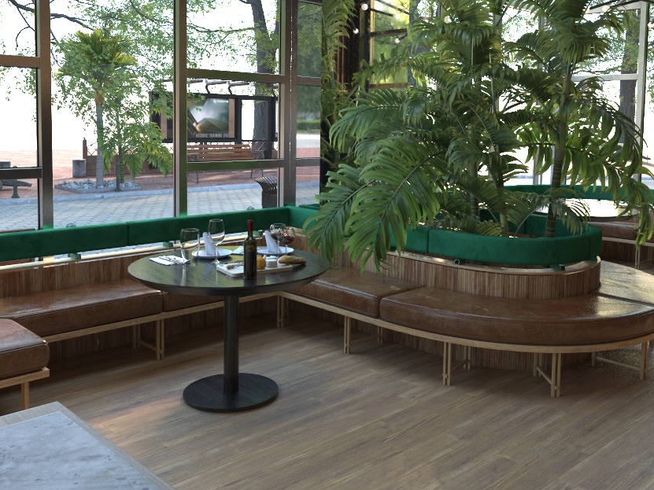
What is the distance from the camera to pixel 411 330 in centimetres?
425

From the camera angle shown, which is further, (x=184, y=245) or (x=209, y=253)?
(x=209, y=253)

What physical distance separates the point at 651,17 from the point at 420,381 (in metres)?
5.60

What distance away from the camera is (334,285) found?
472 cm

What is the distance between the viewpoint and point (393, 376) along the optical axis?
438 cm

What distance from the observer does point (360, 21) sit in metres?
5.66

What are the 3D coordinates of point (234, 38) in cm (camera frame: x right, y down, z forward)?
(-73, -162, 541)

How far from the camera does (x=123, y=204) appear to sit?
16.5 feet

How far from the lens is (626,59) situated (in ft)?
25.5

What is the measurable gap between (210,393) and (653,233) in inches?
205

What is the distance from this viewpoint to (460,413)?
3.84 meters

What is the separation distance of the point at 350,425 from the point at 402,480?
593 millimetres

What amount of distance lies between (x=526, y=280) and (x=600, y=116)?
3.89 feet

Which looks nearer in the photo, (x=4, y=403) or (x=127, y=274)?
(x=4, y=403)

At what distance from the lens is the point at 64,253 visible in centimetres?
461

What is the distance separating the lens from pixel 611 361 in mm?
4444

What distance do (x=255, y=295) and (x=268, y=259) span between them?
127 centimetres

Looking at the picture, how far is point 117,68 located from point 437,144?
2.33 meters

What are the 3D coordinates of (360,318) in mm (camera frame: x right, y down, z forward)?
(217, 471, 4561)

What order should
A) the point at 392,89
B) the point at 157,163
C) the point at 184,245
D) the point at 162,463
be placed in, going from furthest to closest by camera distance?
1. the point at 392,89
2. the point at 157,163
3. the point at 184,245
4. the point at 162,463

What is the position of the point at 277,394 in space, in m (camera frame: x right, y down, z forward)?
(-0.27, 0.84, 4.12)

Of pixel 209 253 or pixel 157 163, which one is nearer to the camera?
pixel 209 253

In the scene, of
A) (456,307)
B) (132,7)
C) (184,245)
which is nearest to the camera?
(184,245)
